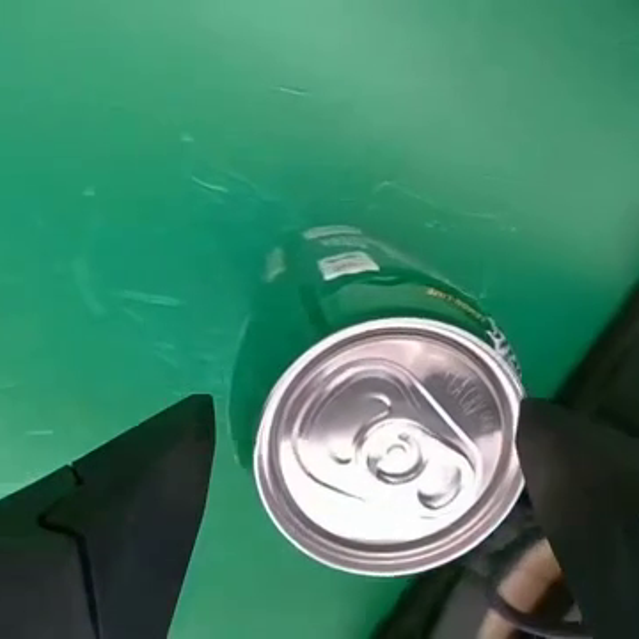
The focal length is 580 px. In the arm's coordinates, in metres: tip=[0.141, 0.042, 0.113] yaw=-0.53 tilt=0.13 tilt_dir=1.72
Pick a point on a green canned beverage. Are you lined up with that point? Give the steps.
Green canned beverage: at (389, 442)
Where the gripper would land: (371, 413)
Offset right in the image ≈ 0.004 m
Offset up in the image ≈ -0.006 m
Image right, in the arm's axes = (cos(yaw), sin(yaw)) = (cos(-0.53), sin(-0.53)) = (0.863, -0.506)
Image up, in the arm's axes = (-sin(yaw), cos(yaw)) = (0.506, 0.863)
Move = offset right * image right + offset up * image up = 0.004 * (0.863, -0.506) + (-0.006) * (0.506, 0.863) = (0.000, -0.007) m
Target = tip + move = (0.141, 0.042) + (0.000, -0.007) = (0.141, 0.035) m
Distance to move = sqrt(0.000^2 + (-0.007)^2) = 0.007 m
Lined up (within 0.02 m)? 0.007 < 0.02, so yes
